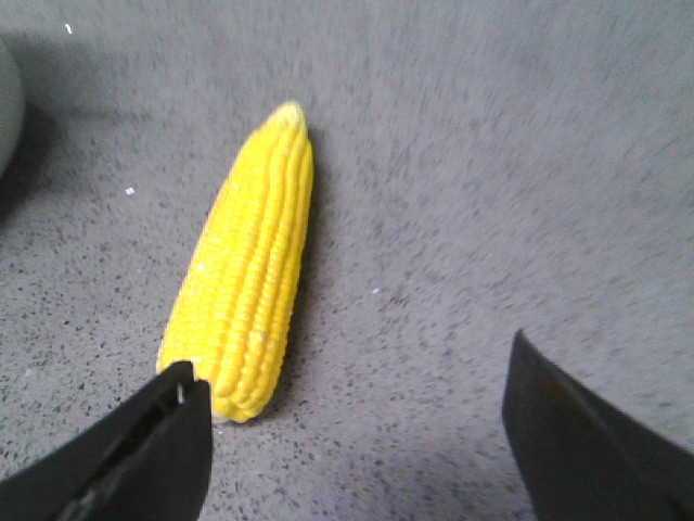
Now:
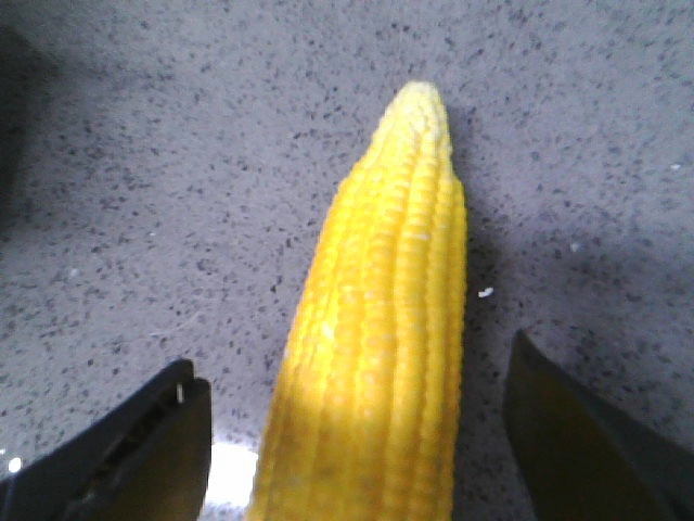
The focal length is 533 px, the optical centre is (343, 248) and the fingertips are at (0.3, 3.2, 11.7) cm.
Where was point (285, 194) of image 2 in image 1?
[216, 169]
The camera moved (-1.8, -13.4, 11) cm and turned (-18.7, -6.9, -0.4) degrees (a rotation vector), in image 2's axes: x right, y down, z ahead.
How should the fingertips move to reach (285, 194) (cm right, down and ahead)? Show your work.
Same point in image 1: (216, 169)
Lens distortion: small
With the camera's turn undone = (216, 169) rotated by (18.7, 6.9, 0.4) degrees = (274, -22)
Shift in y = -22 - 194 = -216 px
Pixels from centre = -22 - 248 = -270 px
Depth = (focal length * move down - pixels from centre * move ahead) / shift = (533 * (-13.4) - (-270) * 11) / (-216) = (-7142.2 - (-2970)) / (-216) = -4172.2 / (-216) = 19.3 cm
Right of the camera = (x - centre x) * depth / focal length = (285 - 343) * 19.3 / 533 = -2.1 cm
Down from the camera = (y - centre y) * depth / focal length = (194 - 248) * 19.3 / 533 = -2.0 cm
From the fingertips = (right, down, depth) - fingertips = (-2.1, -2.0, 19.3) - (0.3, 3.2, 11.7) = (-2.4, -5.2, 7.6) cm
Between the fingers? no
